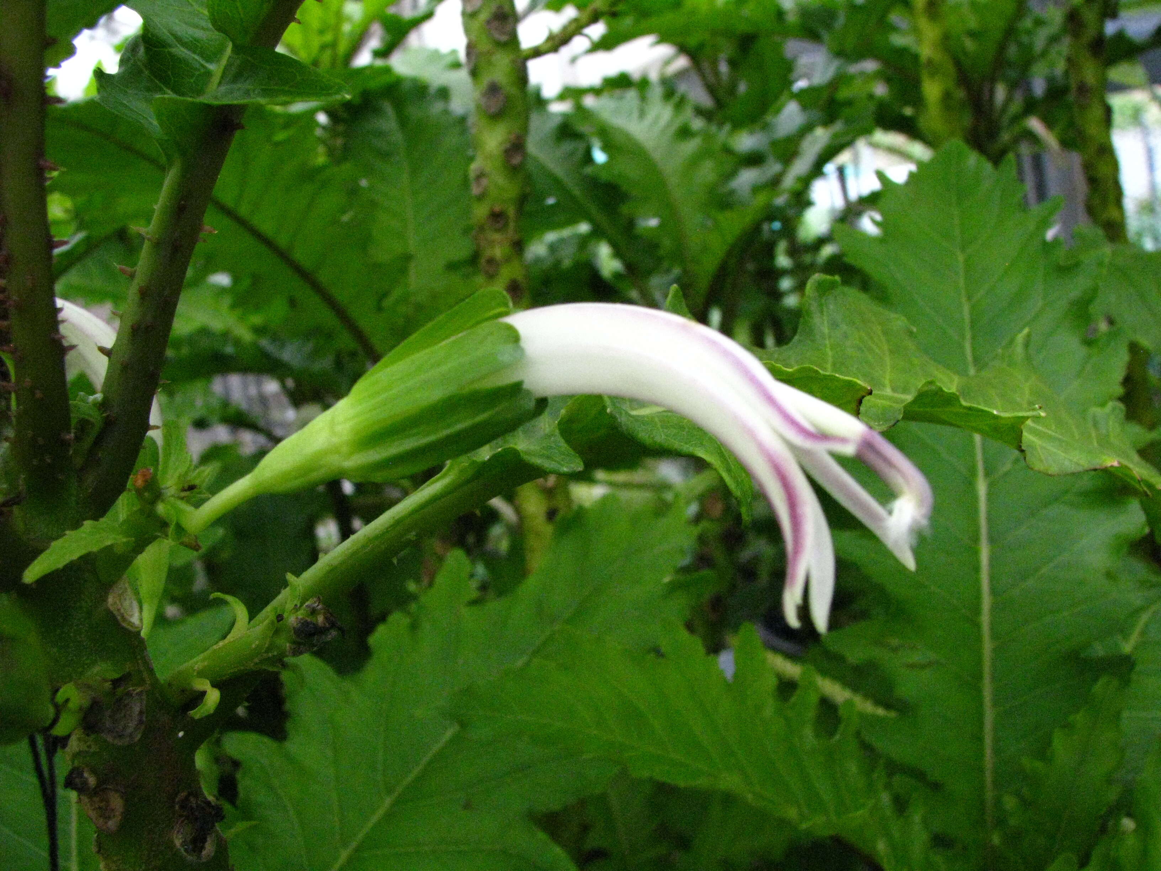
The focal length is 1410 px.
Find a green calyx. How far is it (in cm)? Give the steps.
Pixel: (401, 412)
Edges: (188, 527), (519, 346)
Apparent span = √((519 - 188)² + (527 - 346)²) = 377 px
Actual span ≈ 4.1 cm
Distance from the camera = focal length · actual span / apparent span = 1410 · 4.1 / 377 = 15.3 cm
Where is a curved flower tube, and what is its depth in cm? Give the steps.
Pixel: (734, 422)
Edges: (528, 310), (911, 540)
Apparent span = √((911 - 528)² + (540 - 310)²) = 447 px
Actual span ≈ 4.5 cm
Distance from the camera = focal length · actual span / apparent span = 1410 · 4.5 / 447 = 14.2 cm
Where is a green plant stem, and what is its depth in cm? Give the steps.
Pixel: (355, 566)
Edges: (171, 695), (512, 451)
Apparent span = √((512 - 171)² + (695 - 451)²) = 419 px
Actual span ≈ 5.2 cm
Distance from the camera = focal length · actual span / apparent span = 1410 · 5.2 / 419 = 17.5 cm
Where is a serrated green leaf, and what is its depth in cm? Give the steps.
Pixel: (992, 617)
Edges: (939, 829), (1027, 467)
Apparent span = √((1027 - 939)² + (829 - 467)²) = 373 px
Actual span ≈ 6.8 cm
Distance from the camera = focal length · actual span / apparent span = 1410 · 6.8 / 373 = 25.7 cm
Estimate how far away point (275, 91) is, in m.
0.161
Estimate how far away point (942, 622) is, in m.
0.262
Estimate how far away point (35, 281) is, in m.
0.151
